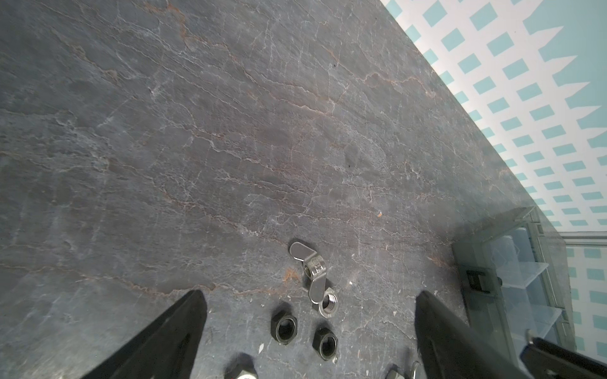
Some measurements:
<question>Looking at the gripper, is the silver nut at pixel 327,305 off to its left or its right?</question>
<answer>That's right.</answer>
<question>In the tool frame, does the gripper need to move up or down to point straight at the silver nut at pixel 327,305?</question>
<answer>Move the gripper down.</answer>
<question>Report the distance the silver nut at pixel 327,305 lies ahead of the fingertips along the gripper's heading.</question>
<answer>Still 7.9 centimeters.</answer>
